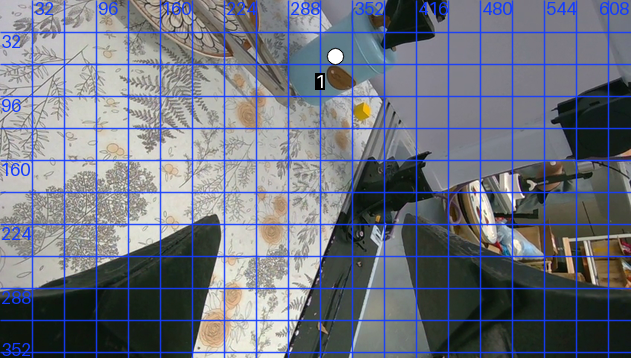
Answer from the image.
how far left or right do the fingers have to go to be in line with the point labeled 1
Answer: right: 30mm
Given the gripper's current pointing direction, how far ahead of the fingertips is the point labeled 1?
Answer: 393mm
